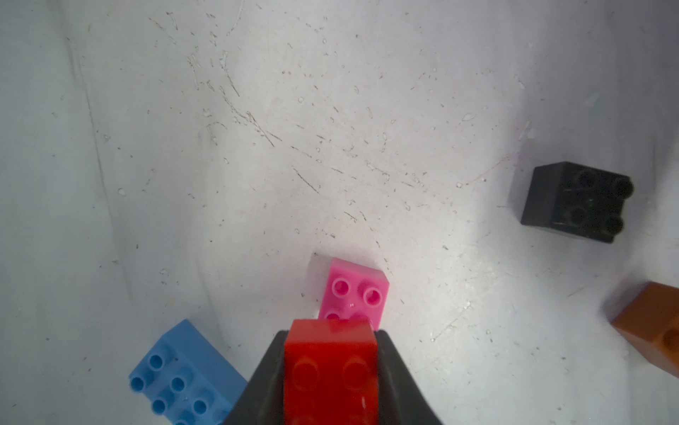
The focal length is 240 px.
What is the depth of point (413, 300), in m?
0.140
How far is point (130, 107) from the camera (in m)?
0.148
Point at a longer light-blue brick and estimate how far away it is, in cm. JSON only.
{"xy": [184, 375], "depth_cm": 12.6}
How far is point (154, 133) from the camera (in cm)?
14.7
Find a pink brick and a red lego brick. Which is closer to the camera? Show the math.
Pink brick: at (354, 294), depth ≈ 12.1 cm
Red lego brick: at (331, 371), depth ≈ 7.6 cm
Comparison: 7.6 < 12.1
Closer: red lego brick
